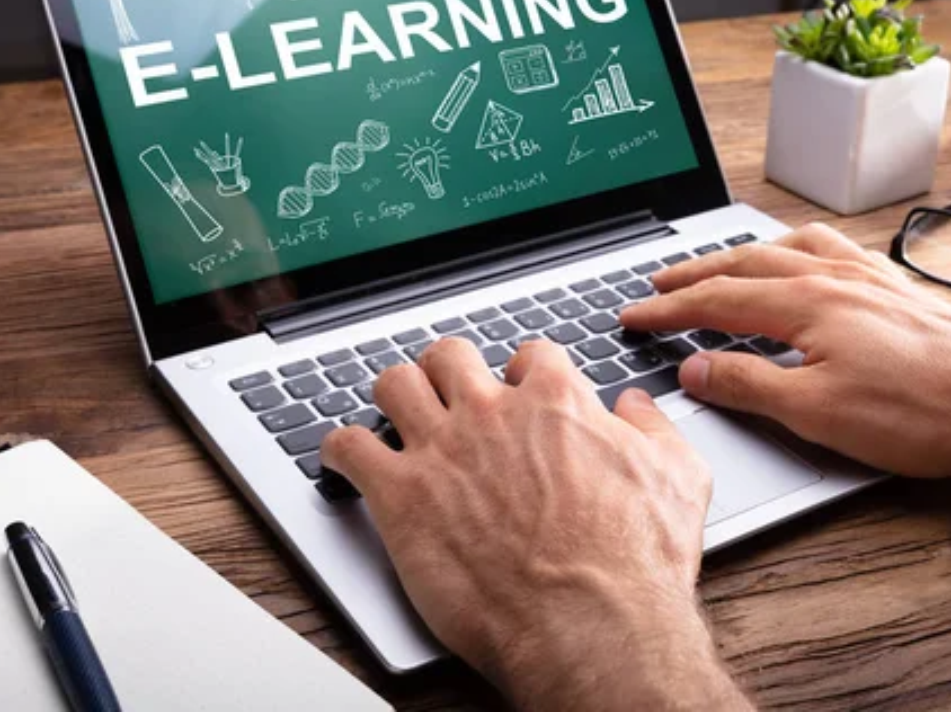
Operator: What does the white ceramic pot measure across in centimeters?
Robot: 7.1cm
